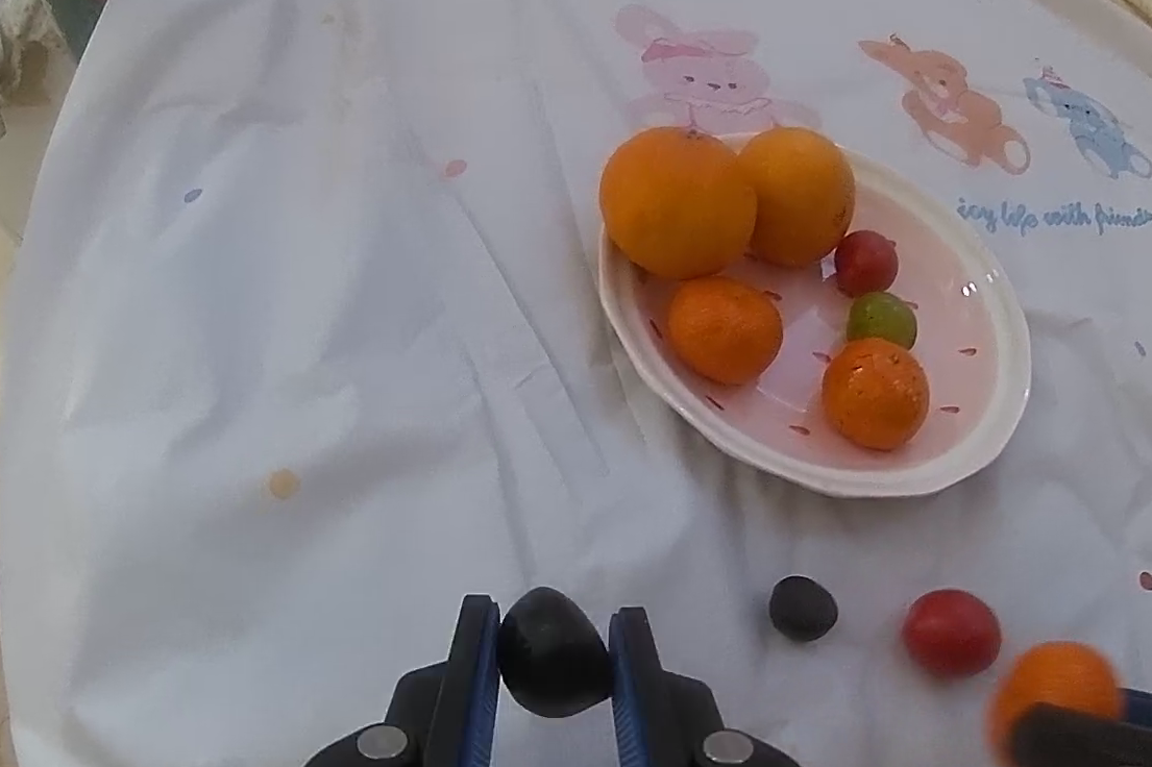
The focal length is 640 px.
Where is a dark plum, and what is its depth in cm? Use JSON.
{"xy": [554, 666], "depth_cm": 10.8}
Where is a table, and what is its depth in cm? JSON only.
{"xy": [298, 336], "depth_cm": 22.7}
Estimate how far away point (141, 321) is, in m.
0.23
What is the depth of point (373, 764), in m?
0.07
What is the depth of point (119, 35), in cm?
24.5
